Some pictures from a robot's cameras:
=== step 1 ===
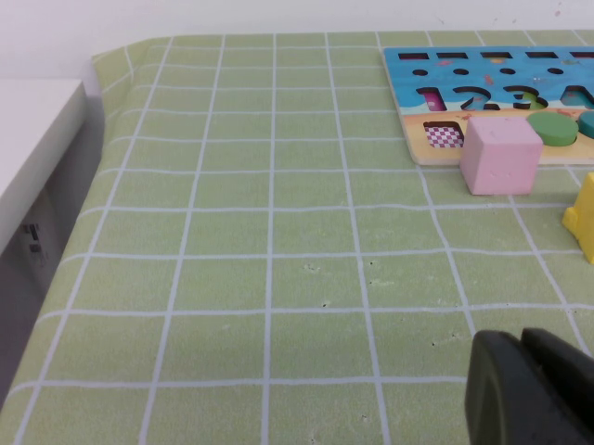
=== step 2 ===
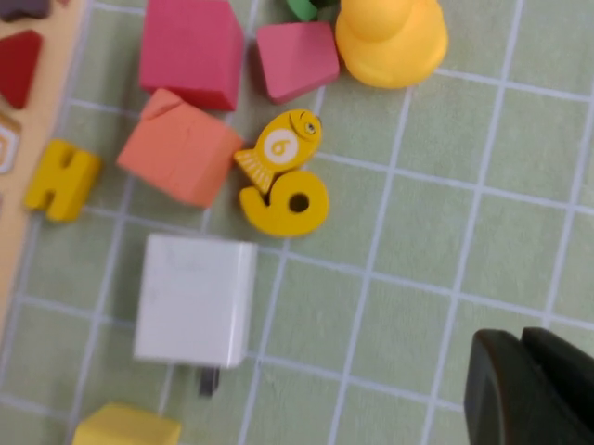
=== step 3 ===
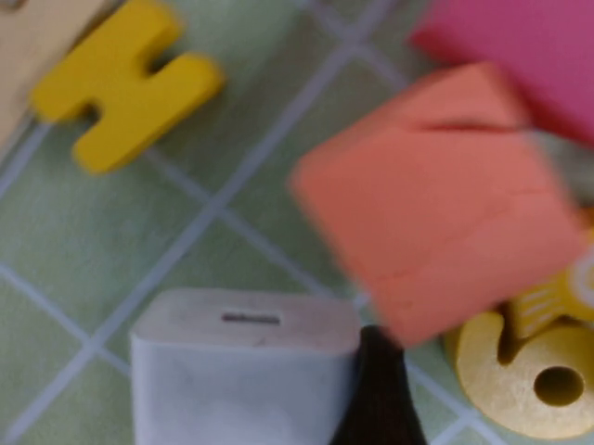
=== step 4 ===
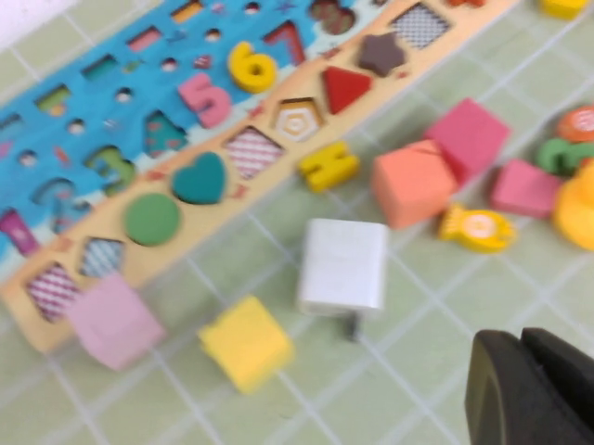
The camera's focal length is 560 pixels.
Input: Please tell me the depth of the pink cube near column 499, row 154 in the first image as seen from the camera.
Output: 33 centimeters
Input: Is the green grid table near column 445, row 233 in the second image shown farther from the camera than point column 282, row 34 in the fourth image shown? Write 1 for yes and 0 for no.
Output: 0
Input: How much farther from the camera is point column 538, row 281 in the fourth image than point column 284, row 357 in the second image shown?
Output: 7 centimeters
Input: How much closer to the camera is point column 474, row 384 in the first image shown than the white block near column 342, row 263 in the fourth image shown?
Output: 21 centimeters
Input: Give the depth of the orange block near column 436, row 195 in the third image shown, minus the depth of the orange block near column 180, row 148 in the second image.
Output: -14 centimeters
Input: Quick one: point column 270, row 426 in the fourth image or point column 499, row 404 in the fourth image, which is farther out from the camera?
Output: Point column 270, row 426 in the fourth image
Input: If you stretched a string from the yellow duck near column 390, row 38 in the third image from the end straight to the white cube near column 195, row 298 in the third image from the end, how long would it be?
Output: 14 centimeters
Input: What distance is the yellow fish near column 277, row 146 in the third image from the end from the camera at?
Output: 25 centimeters
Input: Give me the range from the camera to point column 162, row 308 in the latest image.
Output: 34 centimeters
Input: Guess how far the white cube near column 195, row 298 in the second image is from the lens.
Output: 24 centimeters
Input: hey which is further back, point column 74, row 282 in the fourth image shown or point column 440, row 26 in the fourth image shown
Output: Point column 440, row 26 in the fourth image shown
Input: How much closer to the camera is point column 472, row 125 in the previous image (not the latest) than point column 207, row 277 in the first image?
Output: 21 centimeters
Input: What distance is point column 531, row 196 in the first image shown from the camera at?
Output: 35 centimeters
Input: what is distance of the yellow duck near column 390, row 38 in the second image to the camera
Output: 24 centimeters
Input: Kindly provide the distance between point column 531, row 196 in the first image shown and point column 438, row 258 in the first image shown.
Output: 9 centimeters
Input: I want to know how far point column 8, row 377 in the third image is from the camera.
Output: 15 centimeters
